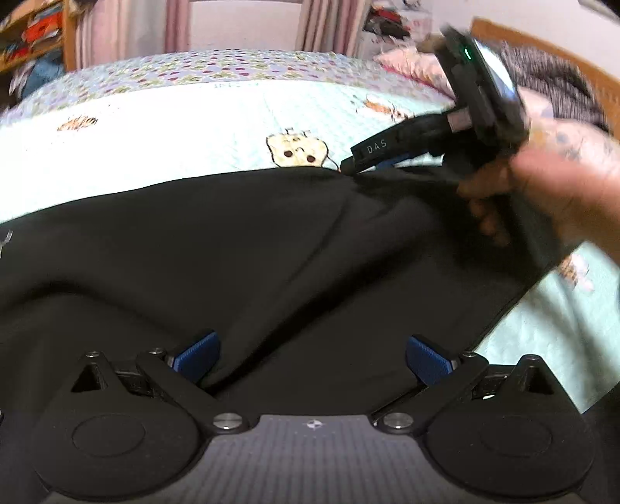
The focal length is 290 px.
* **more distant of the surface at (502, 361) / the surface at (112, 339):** the surface at (502, 361)
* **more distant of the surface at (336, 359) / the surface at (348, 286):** the surface at (348, 286)
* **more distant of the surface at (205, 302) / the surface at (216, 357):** the surface at (205, 302)
